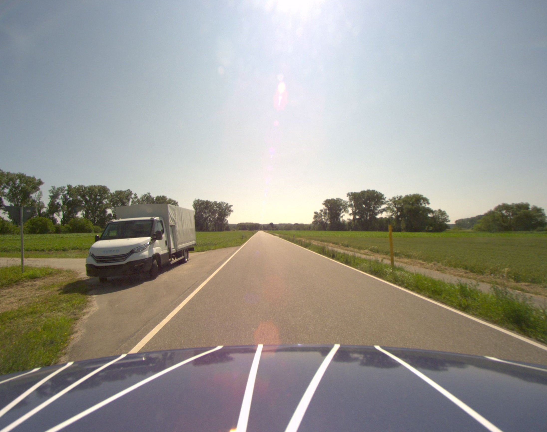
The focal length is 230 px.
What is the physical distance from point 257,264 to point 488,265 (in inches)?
437

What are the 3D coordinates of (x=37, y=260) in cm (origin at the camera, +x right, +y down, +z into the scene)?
(-1613, 304, 1434)

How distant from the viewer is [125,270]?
256 inches

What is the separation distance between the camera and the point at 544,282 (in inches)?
319

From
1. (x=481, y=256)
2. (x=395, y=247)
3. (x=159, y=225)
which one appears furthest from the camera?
(x=395, y=247)

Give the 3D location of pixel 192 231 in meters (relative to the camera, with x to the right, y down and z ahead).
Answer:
(-4.65, 0.89, 12.49)

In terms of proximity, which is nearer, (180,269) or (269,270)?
(269,270)

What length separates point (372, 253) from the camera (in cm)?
1960

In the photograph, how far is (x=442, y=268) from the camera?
11.5 metres

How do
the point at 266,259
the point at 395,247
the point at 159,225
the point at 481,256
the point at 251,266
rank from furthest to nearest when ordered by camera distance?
1. the point at 395,247
2. the point at 481,256
3. the point at 266,259
4. the point at 251,266
5. the point at 159,225

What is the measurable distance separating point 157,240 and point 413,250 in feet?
64.8

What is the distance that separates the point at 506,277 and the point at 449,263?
145 inches

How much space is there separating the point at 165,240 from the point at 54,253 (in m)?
19.2

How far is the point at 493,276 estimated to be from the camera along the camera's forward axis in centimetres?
976

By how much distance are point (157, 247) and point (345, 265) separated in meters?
8.25

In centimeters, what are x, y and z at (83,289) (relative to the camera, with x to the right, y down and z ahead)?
(-602, 231, 665)

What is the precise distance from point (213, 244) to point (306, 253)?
1138 cm

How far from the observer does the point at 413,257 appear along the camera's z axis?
1455 centimetres

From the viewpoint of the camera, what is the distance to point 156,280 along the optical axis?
7.50 meters

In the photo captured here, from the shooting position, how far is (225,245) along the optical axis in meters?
20.6

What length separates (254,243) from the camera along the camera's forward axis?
84.6ft

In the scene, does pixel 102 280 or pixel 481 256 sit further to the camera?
pixel 481 256

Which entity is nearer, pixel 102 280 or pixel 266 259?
pixel 102 280
